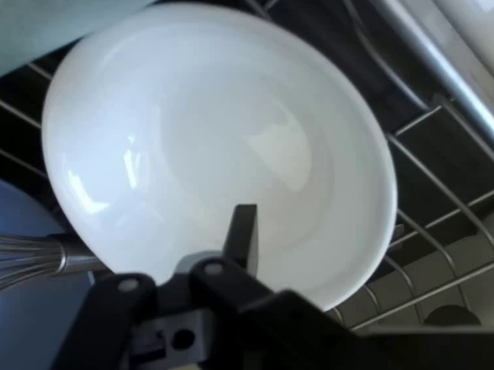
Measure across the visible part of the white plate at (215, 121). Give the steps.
Actual span ≈ 13.4 cm
Edges: (42, 121), (396, 178)
Span in pixels = sqrt((396 - 42)^2 + (178 - 121)^2) = 359 px
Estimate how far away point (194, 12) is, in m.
0.16
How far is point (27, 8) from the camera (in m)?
0.13
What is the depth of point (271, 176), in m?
0.22
